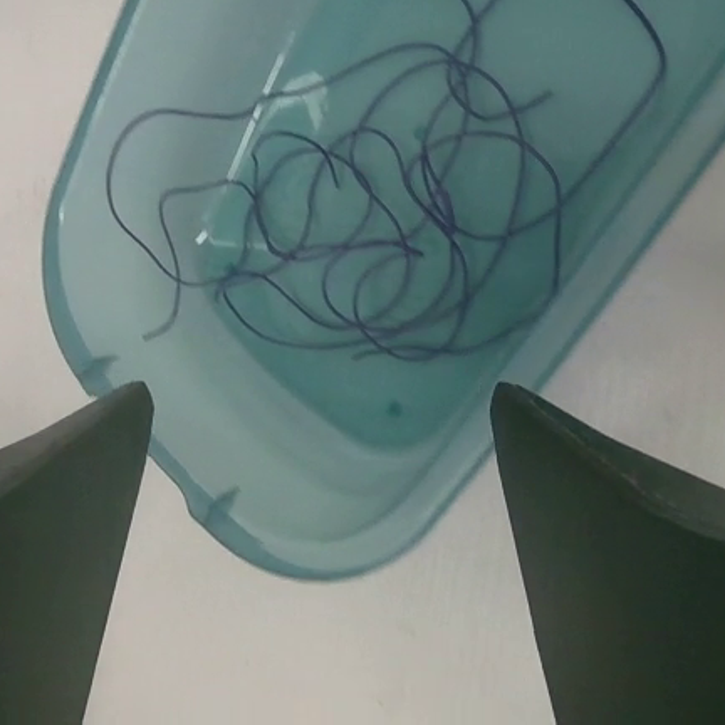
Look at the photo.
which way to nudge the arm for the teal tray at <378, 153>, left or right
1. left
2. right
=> 2. right
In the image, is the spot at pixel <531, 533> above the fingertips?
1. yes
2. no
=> 2. no
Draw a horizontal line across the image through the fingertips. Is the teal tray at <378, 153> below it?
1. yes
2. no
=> 2. no
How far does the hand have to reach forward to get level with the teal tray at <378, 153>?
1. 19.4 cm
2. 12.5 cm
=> 1. 19.4 cm
